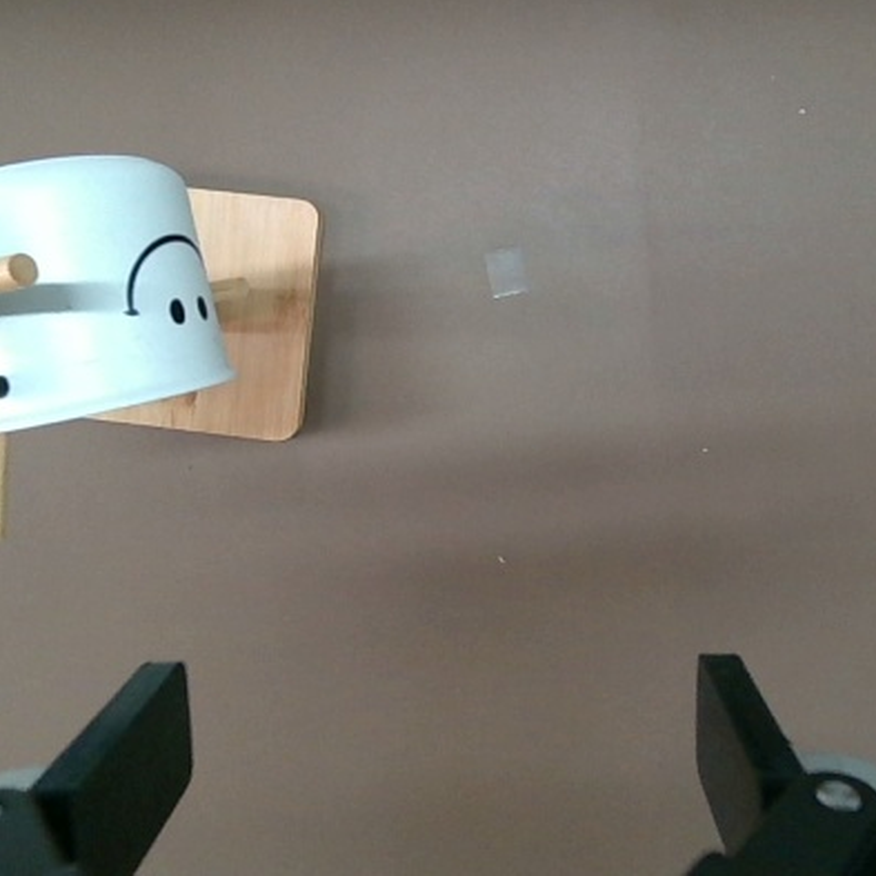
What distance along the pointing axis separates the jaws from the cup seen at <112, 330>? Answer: Still 13.4 cm.
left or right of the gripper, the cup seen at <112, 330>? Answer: Easy: left.
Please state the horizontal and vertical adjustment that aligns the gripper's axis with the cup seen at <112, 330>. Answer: Move the gripper 12.3 cm left and 5.8 cm up.
